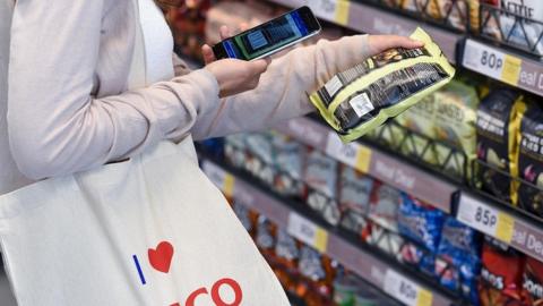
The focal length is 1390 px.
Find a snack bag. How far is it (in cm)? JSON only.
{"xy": [381, 87], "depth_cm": 189.2}
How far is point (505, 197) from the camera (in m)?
2.37
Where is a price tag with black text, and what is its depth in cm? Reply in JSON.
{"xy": [492, 62], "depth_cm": 229.5}
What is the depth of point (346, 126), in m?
1.90
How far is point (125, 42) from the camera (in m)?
1.83
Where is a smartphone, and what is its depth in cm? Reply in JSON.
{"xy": [269, 36], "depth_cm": 196.1}
